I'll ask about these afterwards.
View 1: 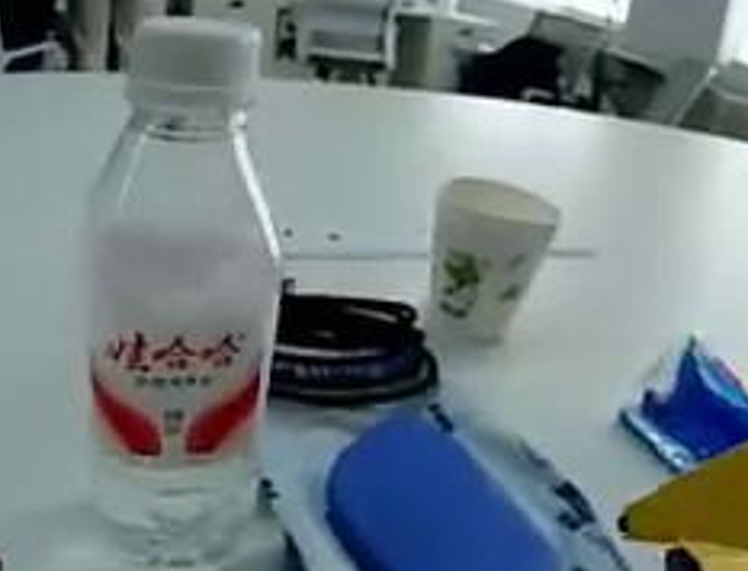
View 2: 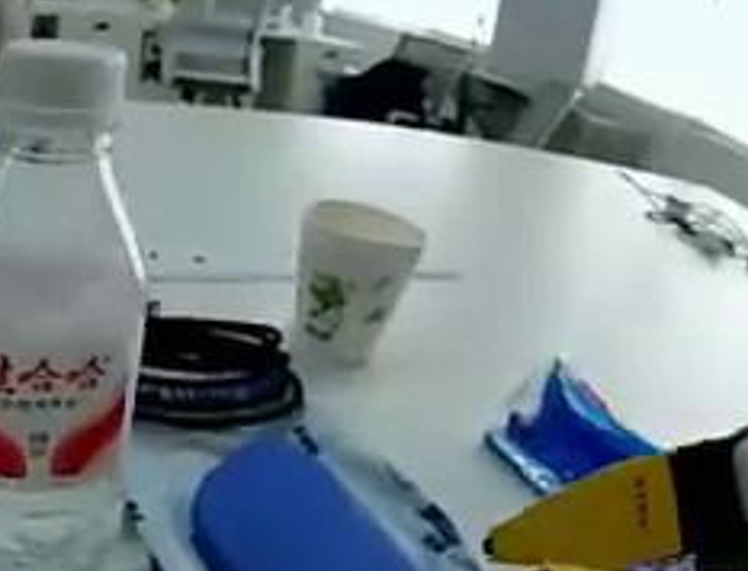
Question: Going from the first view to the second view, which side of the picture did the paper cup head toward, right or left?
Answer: left

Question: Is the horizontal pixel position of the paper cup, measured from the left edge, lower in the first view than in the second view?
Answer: no

